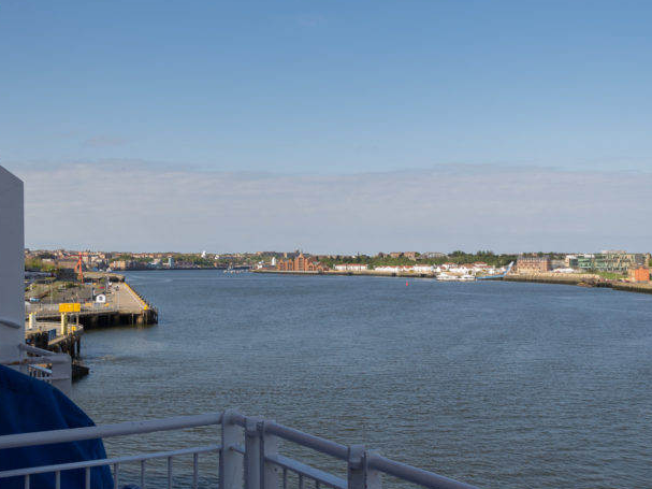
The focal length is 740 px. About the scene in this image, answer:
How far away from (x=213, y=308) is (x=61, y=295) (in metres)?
14.2

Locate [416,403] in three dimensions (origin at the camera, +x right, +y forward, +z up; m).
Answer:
(2.90, 24.24, -5.13)

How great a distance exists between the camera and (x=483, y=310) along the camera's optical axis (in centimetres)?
7117

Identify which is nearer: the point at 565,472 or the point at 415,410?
the point at 565,472

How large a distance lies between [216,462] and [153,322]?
37.5 meters

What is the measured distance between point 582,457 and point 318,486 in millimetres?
17428

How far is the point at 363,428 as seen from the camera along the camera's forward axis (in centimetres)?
2106

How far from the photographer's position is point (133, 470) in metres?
15.8

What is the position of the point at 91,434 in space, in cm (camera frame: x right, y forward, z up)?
(-90, 287, -73)

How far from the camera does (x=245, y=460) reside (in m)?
3.26

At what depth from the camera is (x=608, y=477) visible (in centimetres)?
1713

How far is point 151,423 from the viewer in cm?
308

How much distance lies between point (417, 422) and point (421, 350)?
16.4m

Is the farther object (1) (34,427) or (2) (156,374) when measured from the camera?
(2) (156,374)

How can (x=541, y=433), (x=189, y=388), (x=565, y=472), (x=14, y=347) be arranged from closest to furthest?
(x=14, y=347) → (x=565, y=472) → (x=541, y=433) → (x=189, y=388)

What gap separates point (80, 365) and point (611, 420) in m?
21.1

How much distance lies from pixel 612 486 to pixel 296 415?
9.30m

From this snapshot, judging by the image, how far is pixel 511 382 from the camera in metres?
28.5

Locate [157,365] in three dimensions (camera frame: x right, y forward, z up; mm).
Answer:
(-7575, 33331, -5430)

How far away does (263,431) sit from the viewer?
3156 millimetres

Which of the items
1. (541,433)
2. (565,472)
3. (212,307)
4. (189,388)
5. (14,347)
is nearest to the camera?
(14,347)

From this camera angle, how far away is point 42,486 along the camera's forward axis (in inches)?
117

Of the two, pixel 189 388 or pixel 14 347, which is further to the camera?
pixel 189 388
